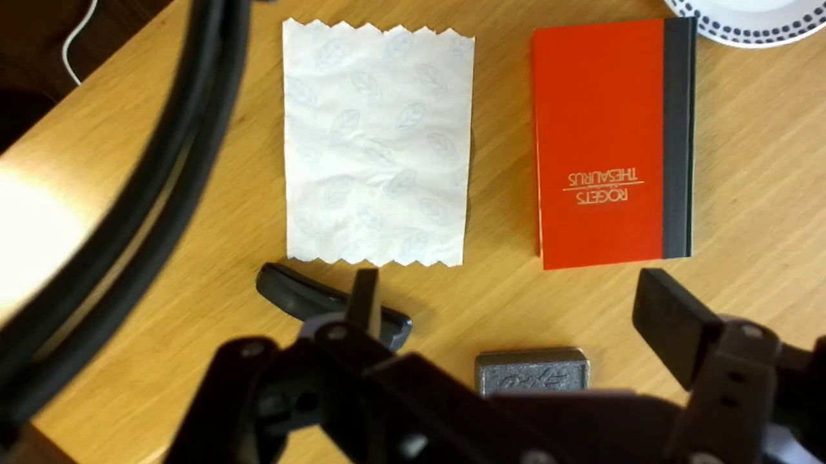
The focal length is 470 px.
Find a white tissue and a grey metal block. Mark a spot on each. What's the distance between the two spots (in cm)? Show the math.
White tissue: pixel (378, 142), depth ≈ 49.7 cm
Grey metal block: pixel (532, 370), depth ≈ 53.4 cm
Offset in the image plane ≈ 30.4 cm
Depth offset = 53.4 - 49.7 = 3.7 cm
Total distance = sqrt(offset in the image plane^2 + depth offset^2) = sqrt(30.4^2 + 3.7^2) = 30.6 cm
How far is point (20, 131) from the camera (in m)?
1.175
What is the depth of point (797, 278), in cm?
55.9
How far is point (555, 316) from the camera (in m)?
0.546
